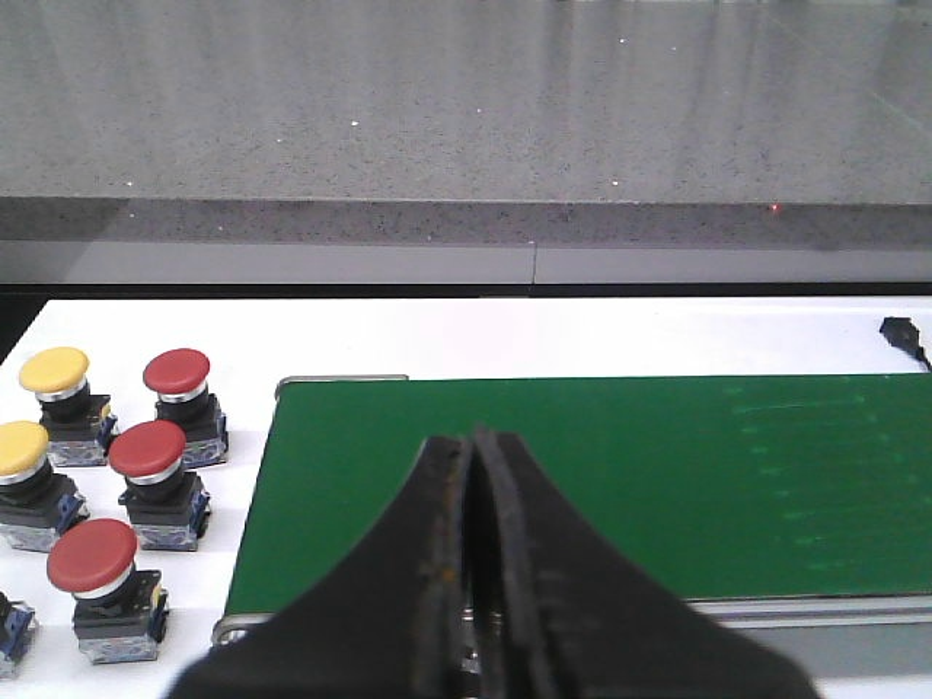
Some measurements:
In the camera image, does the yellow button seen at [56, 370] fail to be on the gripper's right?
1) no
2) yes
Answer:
2)
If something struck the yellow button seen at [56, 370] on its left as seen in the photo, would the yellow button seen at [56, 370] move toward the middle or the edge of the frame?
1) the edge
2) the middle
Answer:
2)
